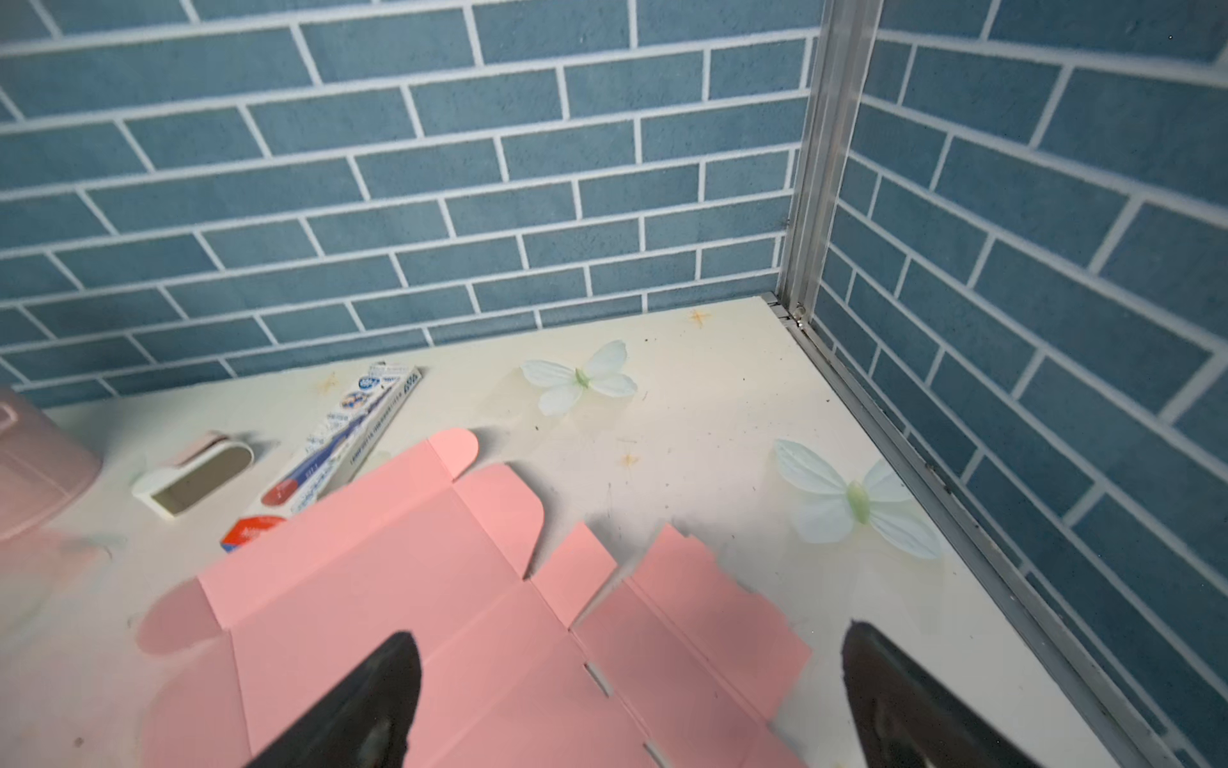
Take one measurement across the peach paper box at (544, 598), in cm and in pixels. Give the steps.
Real size: about 34.3 cm
Edges: (162, 598), (763, 598)
Size in the image = 763 - 162 = 601 px
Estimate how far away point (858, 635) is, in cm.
8.9
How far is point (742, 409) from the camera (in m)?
0.360
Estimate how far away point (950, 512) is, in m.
0.329
